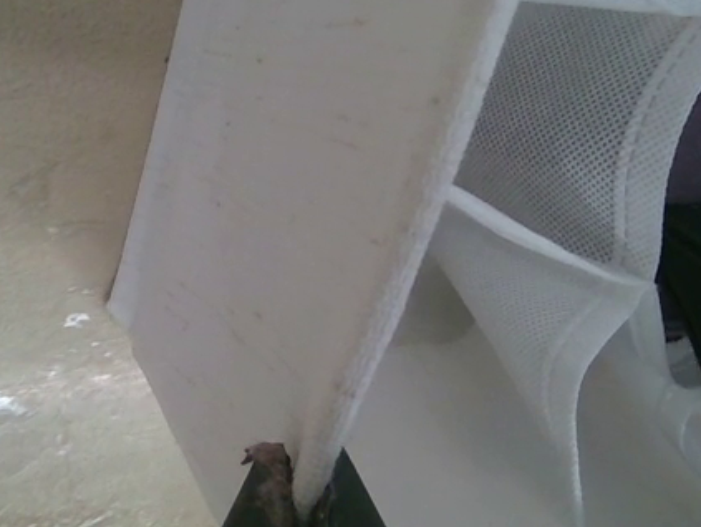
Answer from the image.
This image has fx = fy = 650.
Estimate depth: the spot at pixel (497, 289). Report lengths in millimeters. That's 157mm.
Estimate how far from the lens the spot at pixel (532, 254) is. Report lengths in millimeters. The spot at pixel (532, 254) sits about 145mm away.
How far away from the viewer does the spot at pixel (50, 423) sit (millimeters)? It's 161mm away.
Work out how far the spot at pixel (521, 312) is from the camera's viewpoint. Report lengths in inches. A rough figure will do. I'd say 6in.
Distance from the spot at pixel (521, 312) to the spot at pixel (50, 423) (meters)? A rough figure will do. approx 0.12m
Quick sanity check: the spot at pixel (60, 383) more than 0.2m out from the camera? nope
